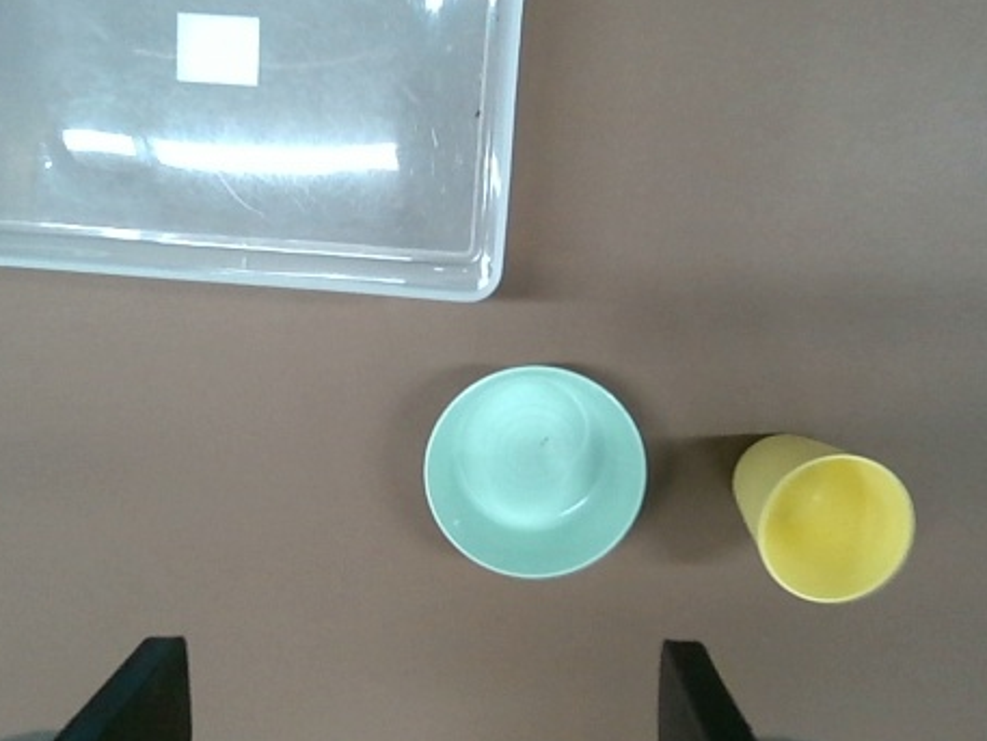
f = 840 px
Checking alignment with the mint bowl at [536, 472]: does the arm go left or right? Right
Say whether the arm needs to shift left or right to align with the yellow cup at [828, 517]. Right
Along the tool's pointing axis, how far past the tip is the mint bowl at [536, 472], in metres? About 0.335 metres
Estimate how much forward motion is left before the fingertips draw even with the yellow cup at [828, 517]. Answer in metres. About 0.308 metres
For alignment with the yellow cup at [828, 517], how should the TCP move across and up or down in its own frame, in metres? Right 0.211 metres / down 0.045 metres
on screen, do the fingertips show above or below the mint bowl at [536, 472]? Below
